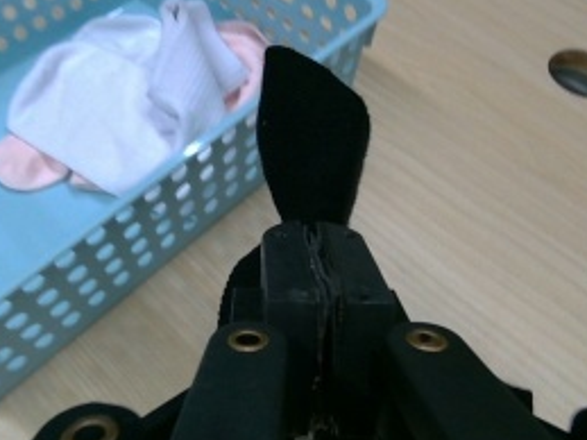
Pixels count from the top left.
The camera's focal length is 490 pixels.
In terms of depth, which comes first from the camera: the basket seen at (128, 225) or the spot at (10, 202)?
The basket seen at (128, 225)
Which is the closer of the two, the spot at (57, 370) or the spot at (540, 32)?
The spot at (57, 370)
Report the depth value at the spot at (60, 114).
300 mm
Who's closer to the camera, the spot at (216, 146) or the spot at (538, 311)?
The spot at (216, 146)
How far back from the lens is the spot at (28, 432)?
222 mm
